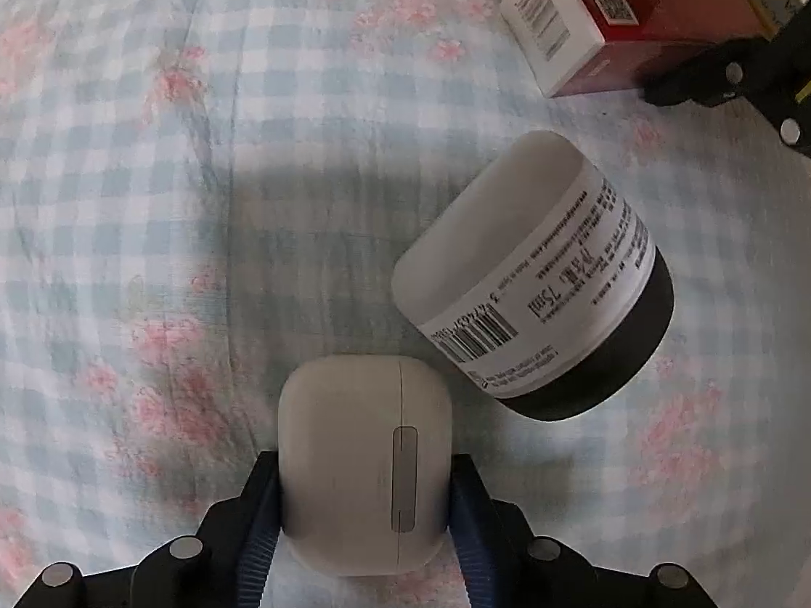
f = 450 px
The distance between the camera and the black lid near (610, 354) comes out to 90mm.
Measured across, the white earbud case near (364, 463) comes to 44mm.
The blue checked bedsheet near (40, 235) appears at a camera distance of 125mm.
